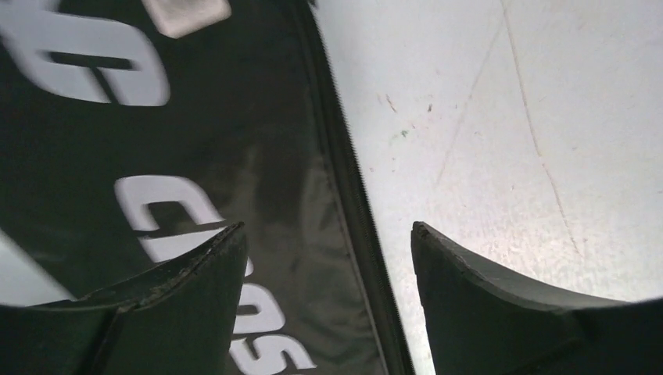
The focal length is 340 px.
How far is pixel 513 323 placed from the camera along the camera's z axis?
2.57 inches

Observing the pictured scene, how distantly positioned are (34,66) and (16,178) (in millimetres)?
68

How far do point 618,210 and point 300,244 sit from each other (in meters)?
0.194

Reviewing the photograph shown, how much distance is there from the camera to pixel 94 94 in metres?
0.178

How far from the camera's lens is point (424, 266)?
0.418 ft

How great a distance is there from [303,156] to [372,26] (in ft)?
0.248

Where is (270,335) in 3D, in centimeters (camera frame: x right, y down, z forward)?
(-4.4, 10.3, 23.6)

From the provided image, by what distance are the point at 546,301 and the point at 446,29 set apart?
14.7cm

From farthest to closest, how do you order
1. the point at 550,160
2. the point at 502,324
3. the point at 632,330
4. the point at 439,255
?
the point at 550,160 > the point at 439,255 > the point at 502,324 > the point at 632,330

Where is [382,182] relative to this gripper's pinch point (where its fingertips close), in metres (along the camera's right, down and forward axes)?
(0.031, -0.021, 0.048)

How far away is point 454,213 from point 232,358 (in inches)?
7.38

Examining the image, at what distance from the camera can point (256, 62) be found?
170 millimetres

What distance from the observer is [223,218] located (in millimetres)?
199

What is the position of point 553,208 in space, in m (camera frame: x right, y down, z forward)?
(0.133, 0.012, 0.201)

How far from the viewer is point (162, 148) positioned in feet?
0.608

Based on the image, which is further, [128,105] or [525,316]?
[128,105]

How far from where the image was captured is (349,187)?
0.197 meters

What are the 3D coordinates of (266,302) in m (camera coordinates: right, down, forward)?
(-0.044, 0.077, 0.225)

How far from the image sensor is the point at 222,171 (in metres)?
0.189

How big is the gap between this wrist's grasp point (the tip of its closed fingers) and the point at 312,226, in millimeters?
55

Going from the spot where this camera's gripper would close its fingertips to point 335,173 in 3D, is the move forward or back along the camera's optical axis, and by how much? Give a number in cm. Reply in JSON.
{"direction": "forward", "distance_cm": 4.3}

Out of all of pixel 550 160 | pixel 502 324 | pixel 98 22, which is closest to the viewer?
pixel 502 324

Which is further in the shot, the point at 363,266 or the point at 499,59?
the point at 363,266

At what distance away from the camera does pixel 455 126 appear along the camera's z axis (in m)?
0.185

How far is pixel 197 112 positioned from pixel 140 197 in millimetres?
61

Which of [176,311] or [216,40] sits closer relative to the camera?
[176,311]

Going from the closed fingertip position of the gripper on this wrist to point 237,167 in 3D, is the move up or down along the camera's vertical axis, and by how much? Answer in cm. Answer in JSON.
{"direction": "up", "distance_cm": 3.0}
